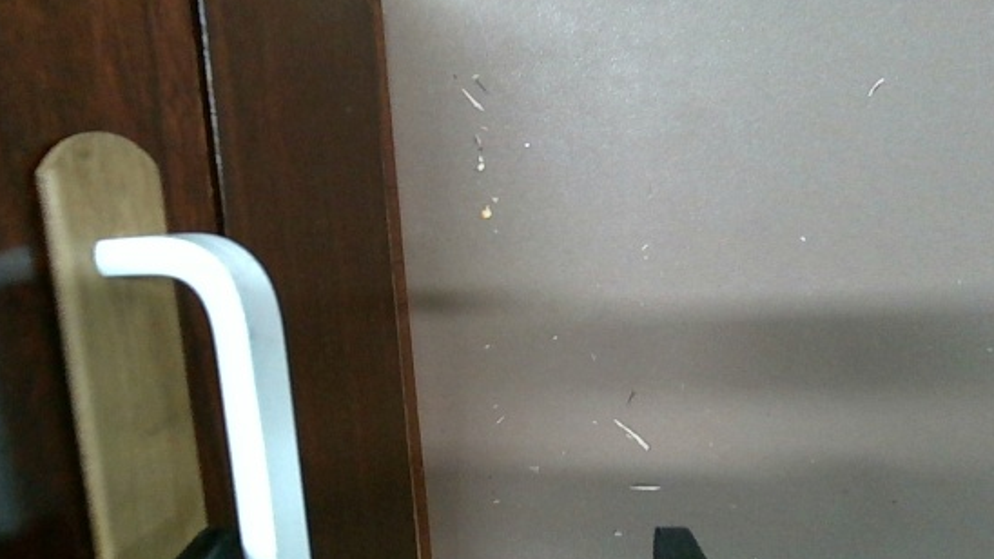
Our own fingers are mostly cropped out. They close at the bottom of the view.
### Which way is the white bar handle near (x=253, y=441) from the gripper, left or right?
Left, that's it.

